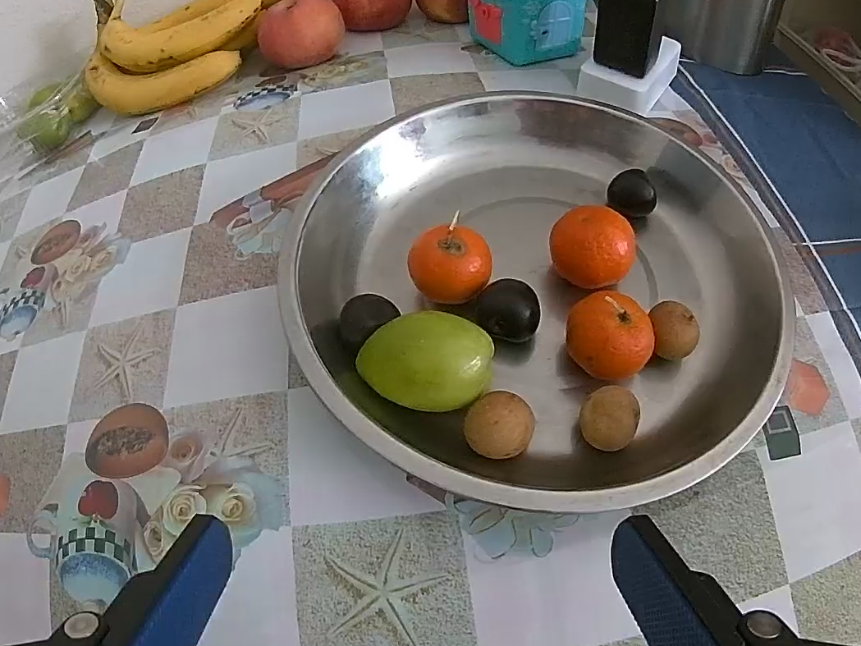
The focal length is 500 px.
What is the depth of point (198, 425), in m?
0.214
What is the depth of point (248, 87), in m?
0.346
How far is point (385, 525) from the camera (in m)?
0.187
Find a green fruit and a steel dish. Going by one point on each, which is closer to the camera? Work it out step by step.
Green fruit: pixel (424, 359), depth ≈ 18.2 cm
Steel dish: pixel (707, 343), depth ≈ 20.3 cm
Depths: 18.2 < 20.3
Answer: green fruit
